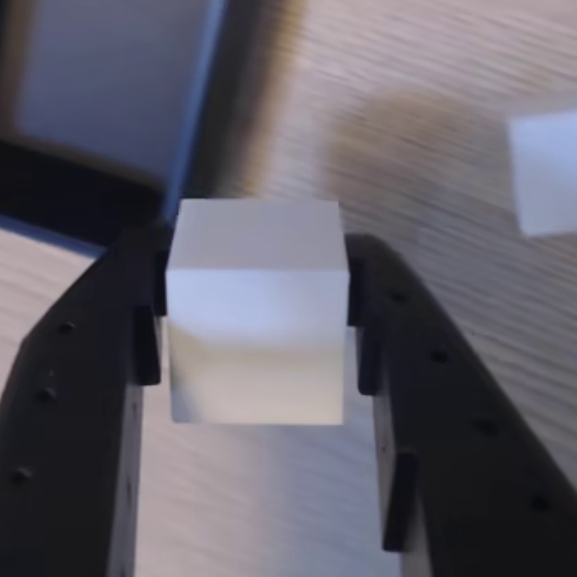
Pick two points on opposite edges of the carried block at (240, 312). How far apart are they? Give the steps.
Actual size ≈ 3.4 cm
Opposite edges: (167, 312), (346, 312)
Size in pixels = 346 - 167 = 179 px
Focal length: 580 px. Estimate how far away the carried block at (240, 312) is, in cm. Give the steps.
Distance from the camera = focal length × actual size / size in pixels = 580 × 3.4 / 179 = 11.0 cm
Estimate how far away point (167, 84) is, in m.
0.167
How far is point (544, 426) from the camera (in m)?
0.175
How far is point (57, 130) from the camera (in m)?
0.175
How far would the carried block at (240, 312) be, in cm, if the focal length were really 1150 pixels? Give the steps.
Distance from the camera = focal length × actual size / size in pixels = 1150 × 3.4 / 179 = 21.8 cm
